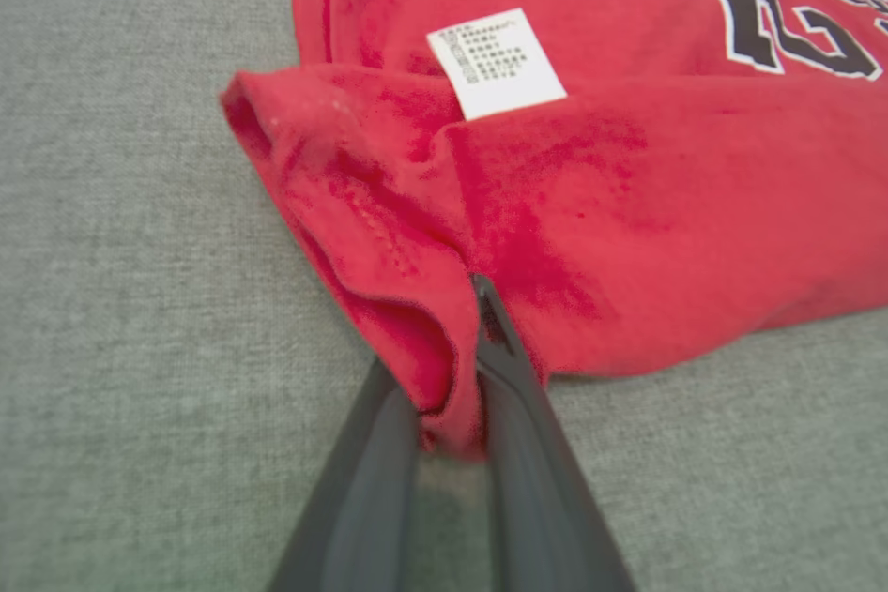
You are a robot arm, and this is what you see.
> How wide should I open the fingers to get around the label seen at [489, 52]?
2.4 cm
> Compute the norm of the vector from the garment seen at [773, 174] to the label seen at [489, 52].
7.4 cm
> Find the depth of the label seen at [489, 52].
11.0 cm
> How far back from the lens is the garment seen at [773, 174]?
10.7 cm
